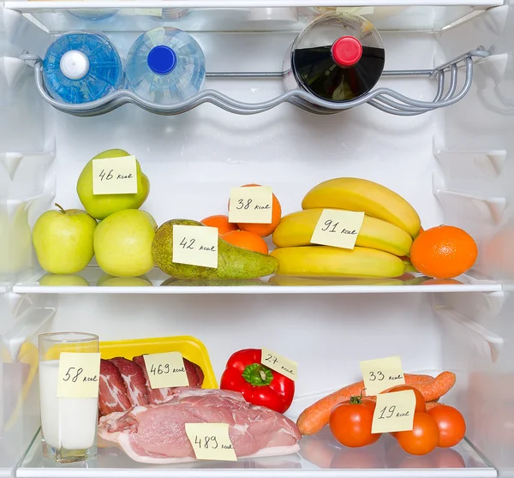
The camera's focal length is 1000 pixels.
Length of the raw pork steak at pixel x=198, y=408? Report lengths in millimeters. around 218 mm
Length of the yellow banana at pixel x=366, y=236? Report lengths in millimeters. around 152 mm
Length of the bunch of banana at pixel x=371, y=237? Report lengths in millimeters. around 166 mm
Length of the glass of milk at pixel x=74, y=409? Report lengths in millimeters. around 137 mm
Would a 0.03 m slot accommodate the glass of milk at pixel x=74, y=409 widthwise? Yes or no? no
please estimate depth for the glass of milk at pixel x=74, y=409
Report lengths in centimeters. around 105.8 cm
